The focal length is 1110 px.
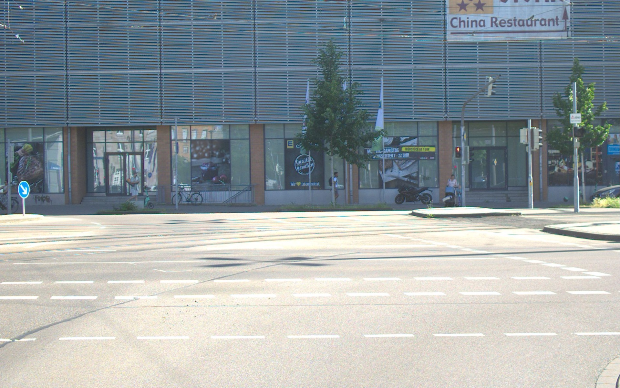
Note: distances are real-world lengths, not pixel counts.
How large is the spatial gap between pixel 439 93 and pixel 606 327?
51631 millimetres

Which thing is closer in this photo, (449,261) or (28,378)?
(28,378)

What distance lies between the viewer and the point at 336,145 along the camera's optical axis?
54600 millimetres

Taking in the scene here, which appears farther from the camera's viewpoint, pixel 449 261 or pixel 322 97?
pixel 322 97

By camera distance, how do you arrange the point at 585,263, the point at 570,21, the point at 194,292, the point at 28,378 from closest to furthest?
the point at 28,378 < the point at 194,292 < the point at 585,263 < the point at 570,21

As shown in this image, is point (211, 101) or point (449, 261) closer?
point (449, 261)

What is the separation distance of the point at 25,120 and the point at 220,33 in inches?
479

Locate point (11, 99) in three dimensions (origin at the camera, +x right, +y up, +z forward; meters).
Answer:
(-16.94, 5.14, 63.15)

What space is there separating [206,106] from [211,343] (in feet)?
175

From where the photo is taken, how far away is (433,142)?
2477 inches

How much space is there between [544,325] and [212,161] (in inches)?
2076

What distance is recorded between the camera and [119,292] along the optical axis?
45.0 ft

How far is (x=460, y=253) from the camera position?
1982cm

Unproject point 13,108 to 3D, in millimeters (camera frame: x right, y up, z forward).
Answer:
(-16814, 4593, 63112)

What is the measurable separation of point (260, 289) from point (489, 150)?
52.1m

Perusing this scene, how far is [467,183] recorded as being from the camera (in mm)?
55389

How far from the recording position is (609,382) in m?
8.44

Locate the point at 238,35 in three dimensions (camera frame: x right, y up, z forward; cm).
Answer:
(-394, 871, 6262)

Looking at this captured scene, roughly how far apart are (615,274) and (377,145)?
1523 inches

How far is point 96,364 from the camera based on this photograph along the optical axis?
8.78m

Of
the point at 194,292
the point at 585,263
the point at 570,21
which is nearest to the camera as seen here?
the point at 194,292

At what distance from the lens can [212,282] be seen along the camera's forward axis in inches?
584

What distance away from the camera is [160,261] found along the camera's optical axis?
18.1 m
